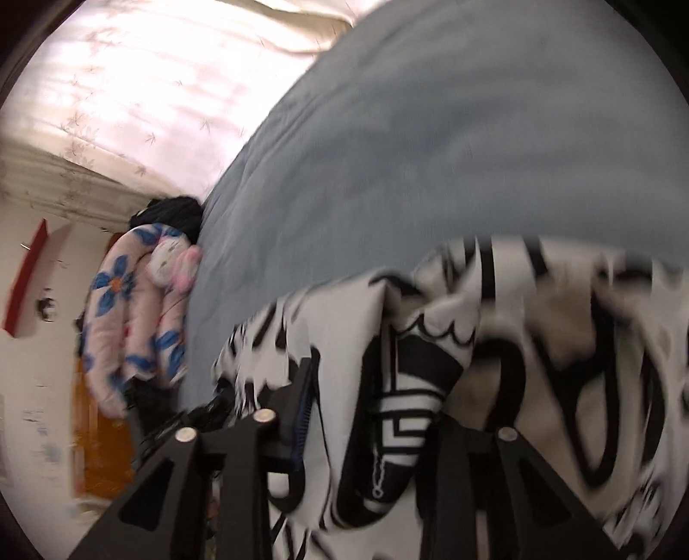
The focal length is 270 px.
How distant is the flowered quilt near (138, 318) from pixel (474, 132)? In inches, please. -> 36.6 in
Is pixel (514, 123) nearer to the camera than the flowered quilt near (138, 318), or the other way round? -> pixel (514, 123)
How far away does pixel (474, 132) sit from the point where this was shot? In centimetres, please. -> 17.5 cm
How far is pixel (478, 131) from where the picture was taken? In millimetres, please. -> 173 mm
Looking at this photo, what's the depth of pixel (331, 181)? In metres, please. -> 0.304 m
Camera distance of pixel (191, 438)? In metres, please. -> 0.064 m
